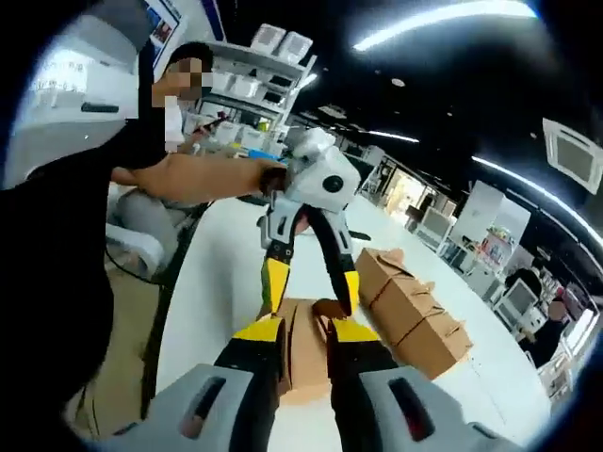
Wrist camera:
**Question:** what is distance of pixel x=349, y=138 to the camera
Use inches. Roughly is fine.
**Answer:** Maybe 215 inches.

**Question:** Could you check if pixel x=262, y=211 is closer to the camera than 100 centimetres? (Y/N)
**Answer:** Y.

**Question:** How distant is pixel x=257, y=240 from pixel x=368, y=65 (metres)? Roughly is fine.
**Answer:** 3.21 metres or so.

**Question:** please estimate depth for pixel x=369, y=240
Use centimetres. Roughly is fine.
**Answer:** I'd say 70 centimetres.

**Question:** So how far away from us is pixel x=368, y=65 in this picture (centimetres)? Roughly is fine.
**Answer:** Roughly 215 centimetres.

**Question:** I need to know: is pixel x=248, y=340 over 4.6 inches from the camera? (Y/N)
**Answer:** N.

